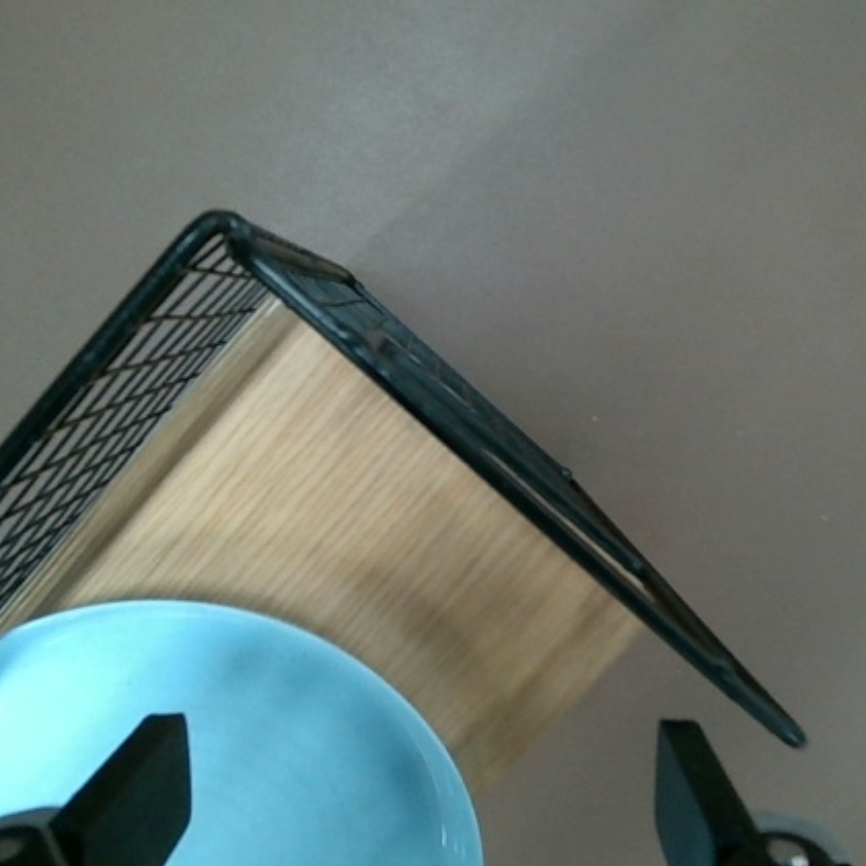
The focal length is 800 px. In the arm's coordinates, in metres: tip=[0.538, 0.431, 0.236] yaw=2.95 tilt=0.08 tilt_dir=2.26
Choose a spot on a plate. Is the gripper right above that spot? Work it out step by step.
Plate: pixel (284, 776)
Where the gripper would land: (430, 600)
Error right in the picture ≈ -0.044 m
Error up in the picture ≈ -0.049 m
Picture right, in the arm's axes = (cos(yaw), sin(yaw)) = (cos(2.95), sin(2.95)) = (-0.982, 0.190)
Picture up, in the arm's axes = (-sin(yaw), cos(yaw)) = (-0.190, -0.982)
Move = error right × picture right + error up × picture up = -0.044 × (-0.982, 0.190) + (-0.049) × (-0.190, -0.982) = (0.053, 0.040) m
Target = tip + move = (0.538, 0.431) + (0.053, 0.040) = (0.591, 0.471) m
Length of the move = √(0.053² + 0.040²) = 0.066 m
Lined up (within 0.02 m)? 0.066 ≥ 0.02, so no
